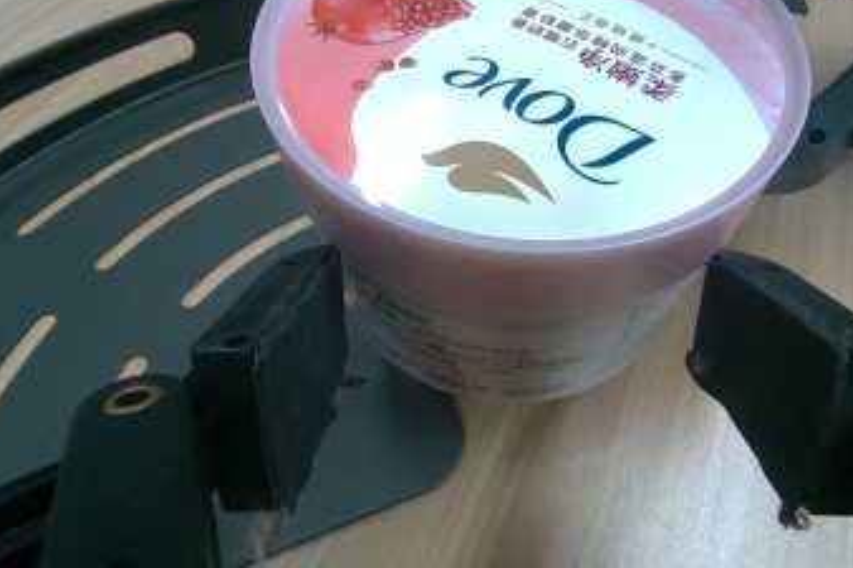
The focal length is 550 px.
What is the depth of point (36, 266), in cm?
19.8
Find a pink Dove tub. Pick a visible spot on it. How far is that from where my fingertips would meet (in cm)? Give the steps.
Where the fingertips would meet: pixel (522, 297), depth ≈ 11.2 cm
Pink Dove tub: pixel (533, 117), depth ≈ 7.4 cm
Ahead = object depth - fingertip depth = 7.4 - 11.2 = -3.8 cm
Right of the fingertips ≈ -0.2 cm
Down from the fingertips ≈ -2.7 cm
Straight-line distance = √(ahead² + right² + down²) = √((-3.8)² + (-0.2)² + (-2.7)²) = 4.7 cm
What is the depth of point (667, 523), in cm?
14.8
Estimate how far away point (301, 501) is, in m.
0.15
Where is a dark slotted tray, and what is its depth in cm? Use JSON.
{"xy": [54, 316], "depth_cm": 18.7}
